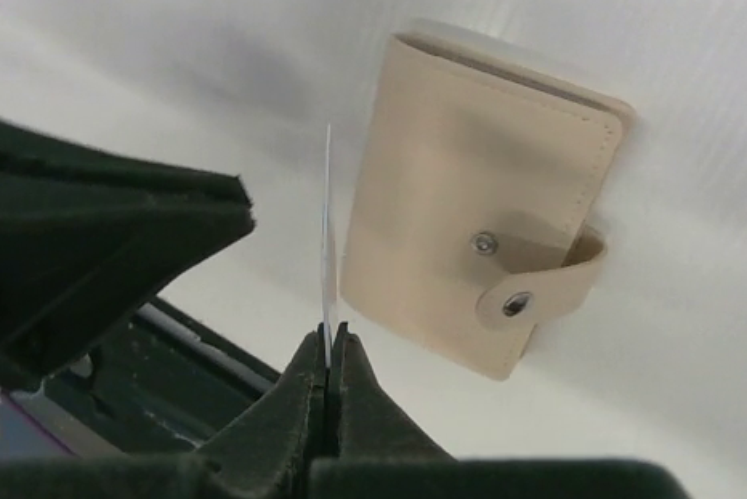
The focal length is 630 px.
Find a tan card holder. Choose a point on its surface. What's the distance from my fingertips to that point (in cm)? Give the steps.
Where the fingertips would meet: pixel (334, 346), depth ≈ 14.9 cm
Tan card holder: pixel (472, 247), depth ≈ 21.1 cm
Forward = object depth - fingertip depth = 21.1 - 14.9 = 6.2 cm
Right of the fingertips ≈ 4.3 cm
Down from the fingertips ≈ -2.5 cm
Distance = √(forward² + right² + down²) = √(6.2² + 4.3² + (-2.5)²) = 7.9 cm
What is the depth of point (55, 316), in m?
0.18
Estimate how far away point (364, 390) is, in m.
0.10
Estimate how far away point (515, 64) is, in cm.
19.3
